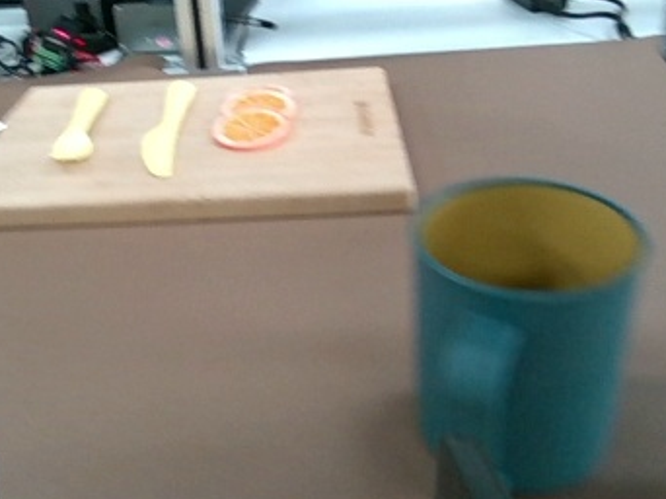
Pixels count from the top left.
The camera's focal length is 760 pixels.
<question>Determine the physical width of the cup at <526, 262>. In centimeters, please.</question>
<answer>That'd be about 7.0 centimeters.</answer>
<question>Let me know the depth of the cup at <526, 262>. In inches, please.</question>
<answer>I'd say 12.1 inches.</answer>
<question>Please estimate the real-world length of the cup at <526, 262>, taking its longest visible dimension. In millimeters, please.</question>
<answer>I make the cup at <526, 262> about 118 millimeters.</answer>
